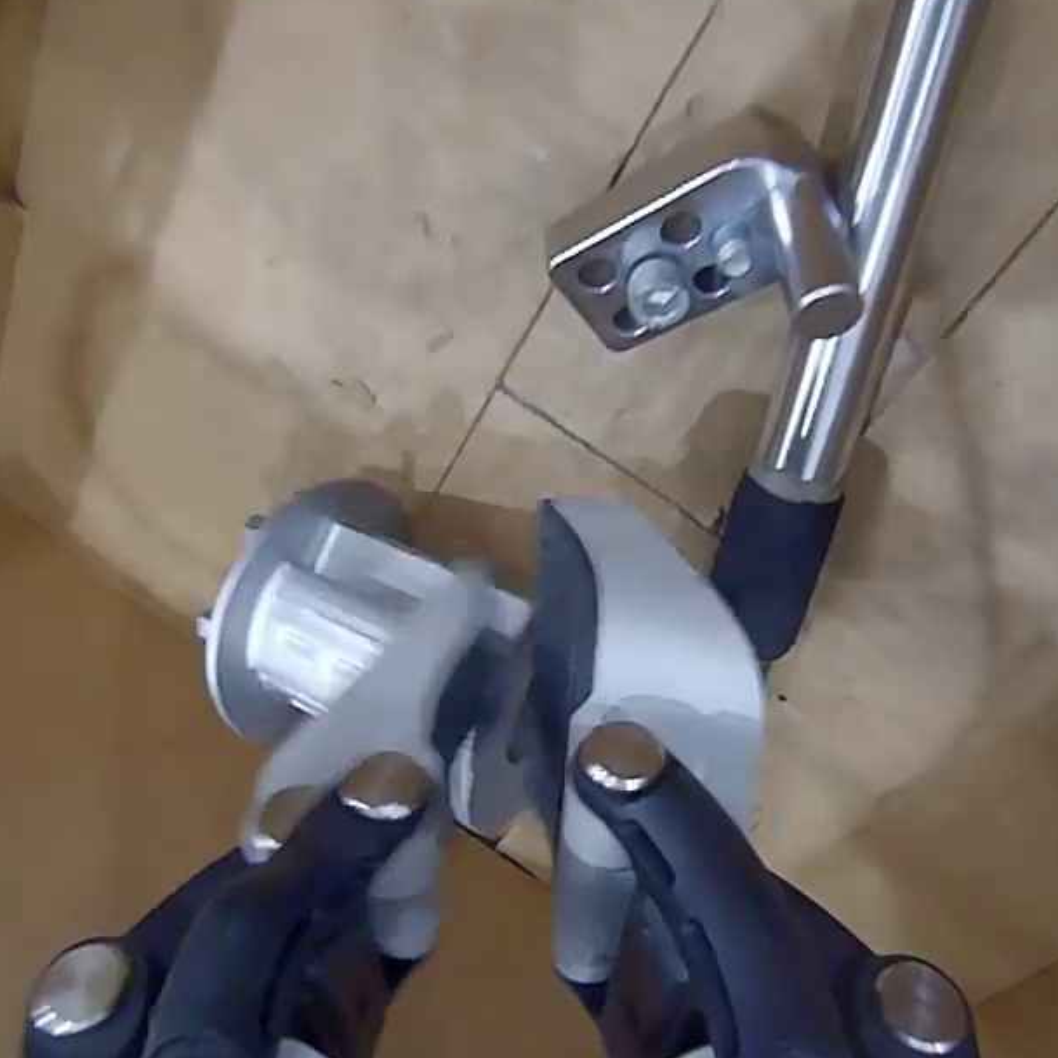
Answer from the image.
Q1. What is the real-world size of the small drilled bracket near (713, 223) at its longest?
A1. 43 mm.

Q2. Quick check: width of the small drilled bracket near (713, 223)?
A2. 25 mm.

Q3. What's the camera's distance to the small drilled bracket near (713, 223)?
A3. 126 mm.

